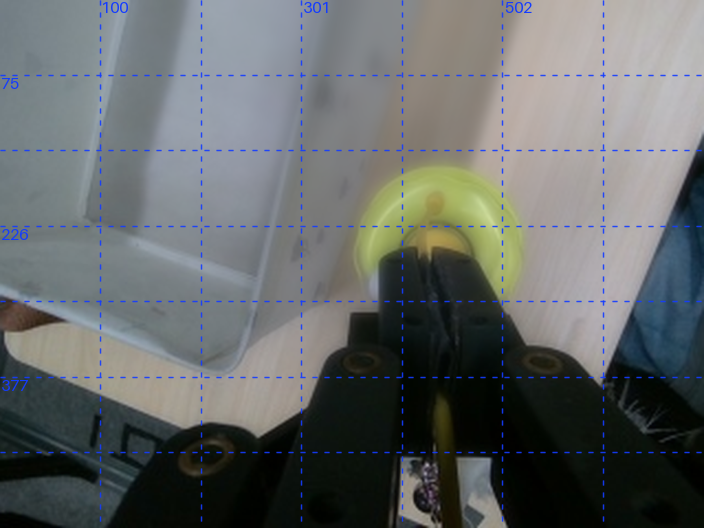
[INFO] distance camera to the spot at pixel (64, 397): 53.2 inches
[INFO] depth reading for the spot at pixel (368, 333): 3.8 inches
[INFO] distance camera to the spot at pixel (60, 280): 13.5 inches
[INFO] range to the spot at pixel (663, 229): 15.1 inches
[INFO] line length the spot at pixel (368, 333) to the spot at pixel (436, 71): 14.6 inches
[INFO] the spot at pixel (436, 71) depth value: 16.2 inches
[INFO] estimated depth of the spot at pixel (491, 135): 16.0 inches
